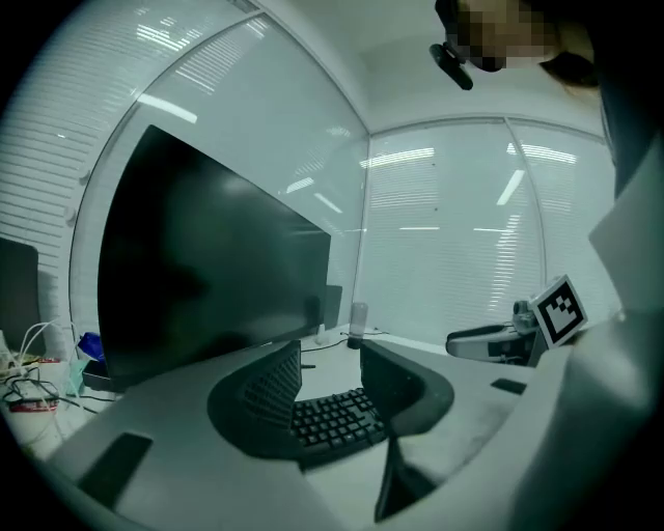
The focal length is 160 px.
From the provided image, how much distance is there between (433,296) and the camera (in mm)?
794

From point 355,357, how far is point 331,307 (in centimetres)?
29.0

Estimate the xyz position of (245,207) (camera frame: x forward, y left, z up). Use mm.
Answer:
(270, 167, 111)

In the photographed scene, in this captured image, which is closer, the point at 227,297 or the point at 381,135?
the point at 227,297

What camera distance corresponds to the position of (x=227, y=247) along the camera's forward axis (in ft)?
0.80

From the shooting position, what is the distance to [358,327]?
24.80 inches

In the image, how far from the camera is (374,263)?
3.377 ft

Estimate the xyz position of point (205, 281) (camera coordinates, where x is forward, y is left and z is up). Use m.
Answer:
(0.211, 0.201, -0.026)

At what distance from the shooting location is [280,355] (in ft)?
0.25

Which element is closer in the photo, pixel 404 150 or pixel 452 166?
pixel 452 166

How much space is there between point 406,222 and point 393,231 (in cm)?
10.0

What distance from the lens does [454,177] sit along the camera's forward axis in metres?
0.77

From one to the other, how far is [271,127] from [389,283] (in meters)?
1.00

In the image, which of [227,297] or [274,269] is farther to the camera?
[274,269]

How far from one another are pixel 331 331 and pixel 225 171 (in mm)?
788

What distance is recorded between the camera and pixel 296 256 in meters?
0.43

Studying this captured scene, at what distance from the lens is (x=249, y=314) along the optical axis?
295 mm
